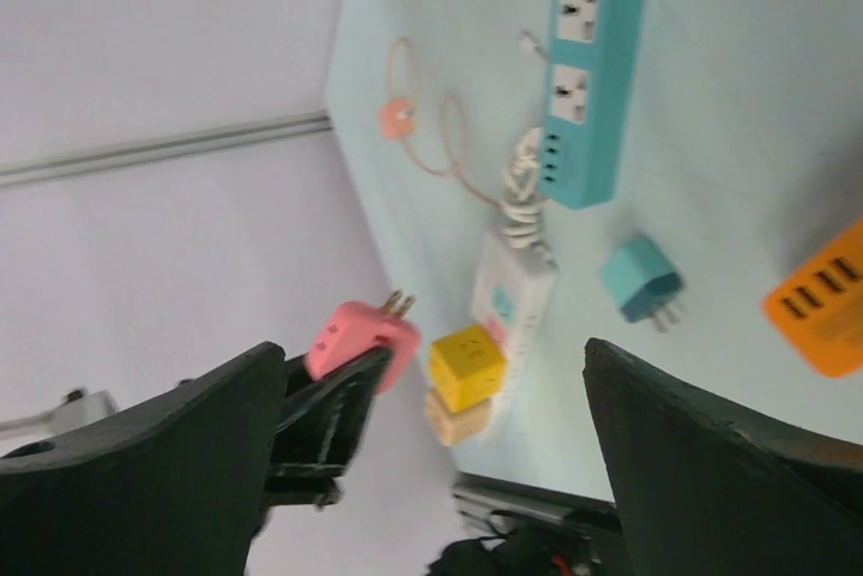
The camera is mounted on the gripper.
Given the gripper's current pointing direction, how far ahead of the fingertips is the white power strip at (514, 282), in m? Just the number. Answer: 0.222
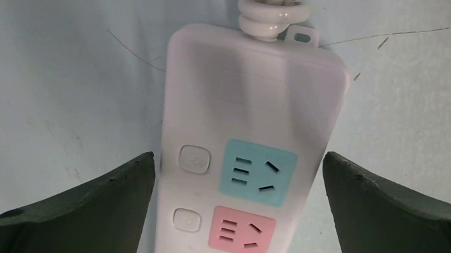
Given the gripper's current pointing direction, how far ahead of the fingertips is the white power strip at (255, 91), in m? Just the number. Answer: 0.008
